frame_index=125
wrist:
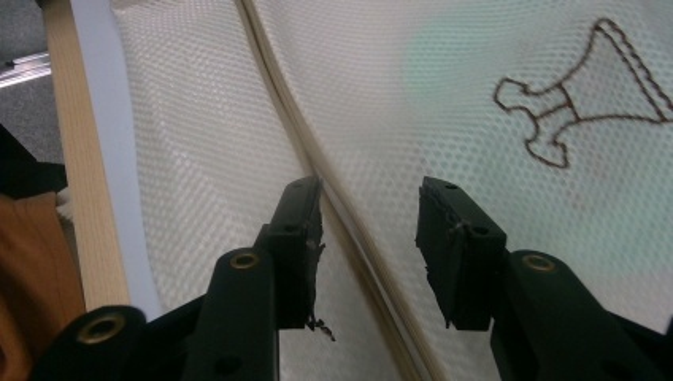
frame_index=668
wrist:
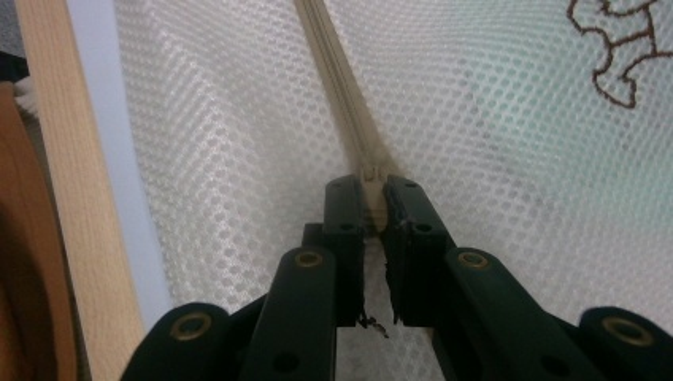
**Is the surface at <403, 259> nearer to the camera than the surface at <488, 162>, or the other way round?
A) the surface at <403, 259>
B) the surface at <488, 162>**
A)

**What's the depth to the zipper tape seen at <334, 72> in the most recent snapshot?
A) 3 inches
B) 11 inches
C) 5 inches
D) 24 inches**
C)

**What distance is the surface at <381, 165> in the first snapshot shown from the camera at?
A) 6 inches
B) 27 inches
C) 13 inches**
A)

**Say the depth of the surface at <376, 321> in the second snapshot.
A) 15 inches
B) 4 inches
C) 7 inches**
B)

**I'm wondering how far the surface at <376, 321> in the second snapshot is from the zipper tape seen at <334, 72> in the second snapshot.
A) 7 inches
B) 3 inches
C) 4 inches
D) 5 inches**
C)

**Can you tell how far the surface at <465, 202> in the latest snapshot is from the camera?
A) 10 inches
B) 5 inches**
B)

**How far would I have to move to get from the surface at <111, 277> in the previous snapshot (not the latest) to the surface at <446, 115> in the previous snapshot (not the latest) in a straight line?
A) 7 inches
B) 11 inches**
A)

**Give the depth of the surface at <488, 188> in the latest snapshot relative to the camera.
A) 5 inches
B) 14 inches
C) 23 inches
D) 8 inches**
A)

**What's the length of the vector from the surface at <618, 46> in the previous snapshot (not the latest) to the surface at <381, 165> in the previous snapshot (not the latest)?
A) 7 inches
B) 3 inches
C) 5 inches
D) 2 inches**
C)

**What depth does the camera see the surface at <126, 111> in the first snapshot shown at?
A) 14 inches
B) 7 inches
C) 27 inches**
B)

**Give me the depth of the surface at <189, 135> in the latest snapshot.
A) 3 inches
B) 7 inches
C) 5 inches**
C)

